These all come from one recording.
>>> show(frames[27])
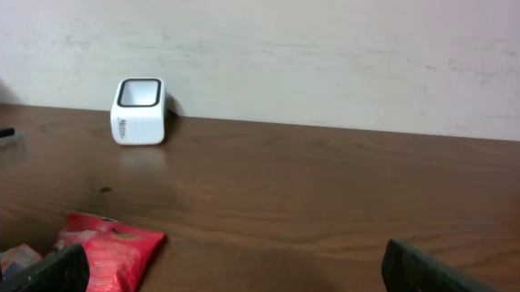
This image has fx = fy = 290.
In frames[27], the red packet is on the left.
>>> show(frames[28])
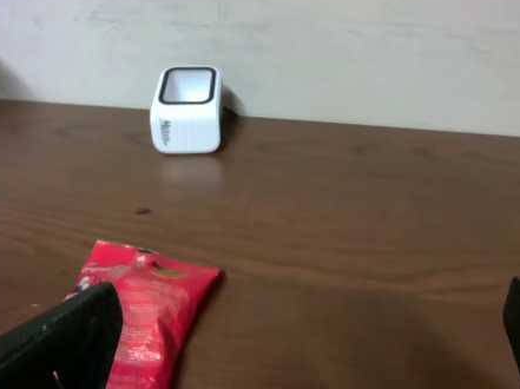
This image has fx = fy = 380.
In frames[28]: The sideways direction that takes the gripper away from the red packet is right.
